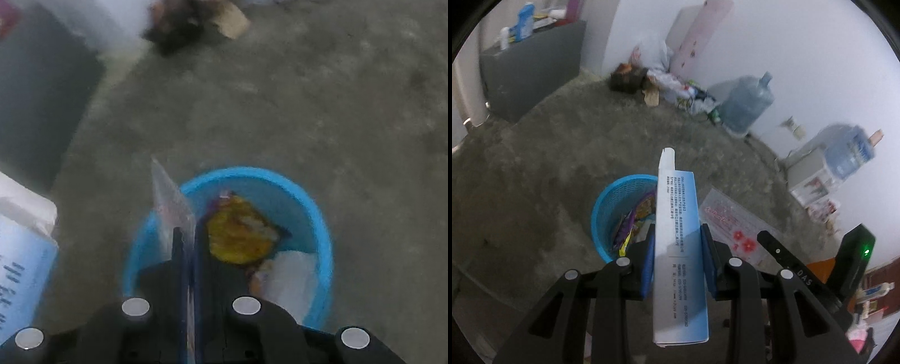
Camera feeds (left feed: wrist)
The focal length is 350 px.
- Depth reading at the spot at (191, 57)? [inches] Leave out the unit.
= 35.7
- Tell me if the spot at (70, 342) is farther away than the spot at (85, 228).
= No.
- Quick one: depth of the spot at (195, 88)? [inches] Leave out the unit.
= 32.6
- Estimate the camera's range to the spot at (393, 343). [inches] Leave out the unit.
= 14.8
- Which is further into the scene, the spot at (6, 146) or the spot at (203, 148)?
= spot at (6, 146)
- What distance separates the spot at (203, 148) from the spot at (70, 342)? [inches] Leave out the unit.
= 25.6
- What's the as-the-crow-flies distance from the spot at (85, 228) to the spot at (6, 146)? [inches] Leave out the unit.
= 13.9
